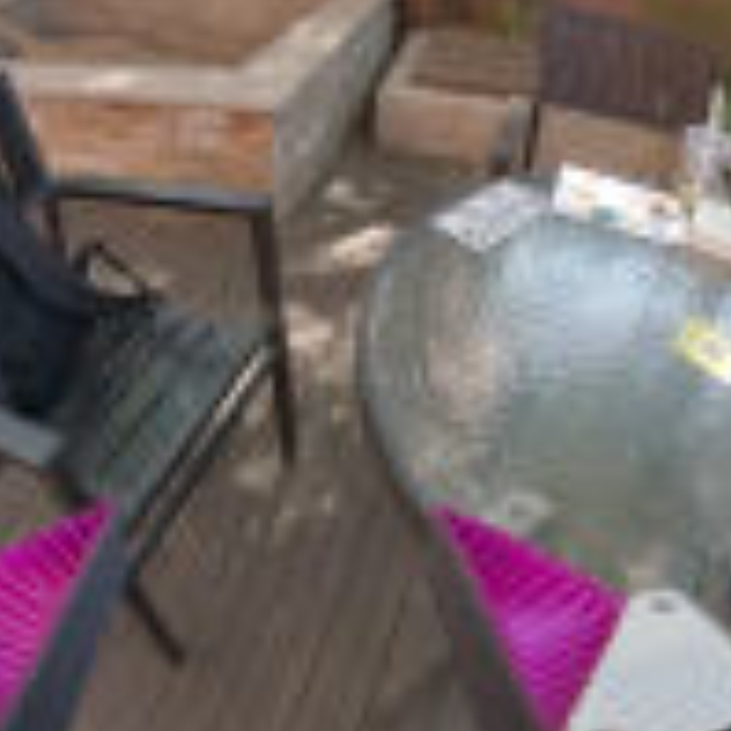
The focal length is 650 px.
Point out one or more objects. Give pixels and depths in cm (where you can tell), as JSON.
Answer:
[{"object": "round glass-topped desk", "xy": [557, 380]}, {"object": "black chair", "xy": [25, 284], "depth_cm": 94.2}]

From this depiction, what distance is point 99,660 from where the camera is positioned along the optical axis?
3.528 ft

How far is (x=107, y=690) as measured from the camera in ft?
3.398

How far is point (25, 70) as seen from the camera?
2070 millimetres

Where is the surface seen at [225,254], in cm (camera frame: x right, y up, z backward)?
(-44.7, 35.3, -202.0)

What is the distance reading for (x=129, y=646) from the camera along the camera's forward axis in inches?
43.62

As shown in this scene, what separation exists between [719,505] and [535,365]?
24.7 cm

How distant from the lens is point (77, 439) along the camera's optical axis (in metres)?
0.930

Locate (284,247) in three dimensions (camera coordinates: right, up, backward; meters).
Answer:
(-0.259, 0.379, -2.049)

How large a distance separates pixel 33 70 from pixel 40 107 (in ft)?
0.831

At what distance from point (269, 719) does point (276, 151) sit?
1.581 metres

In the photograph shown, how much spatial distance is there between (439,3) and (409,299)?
9.729ft

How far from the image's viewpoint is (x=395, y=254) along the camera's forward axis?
2.566 ft

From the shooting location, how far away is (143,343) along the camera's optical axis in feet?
3.582

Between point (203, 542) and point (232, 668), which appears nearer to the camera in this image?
point (232, 668)

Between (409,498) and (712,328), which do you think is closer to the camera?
(409,498)

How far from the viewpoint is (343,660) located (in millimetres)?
1134

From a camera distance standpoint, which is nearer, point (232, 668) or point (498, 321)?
point (498, 321)
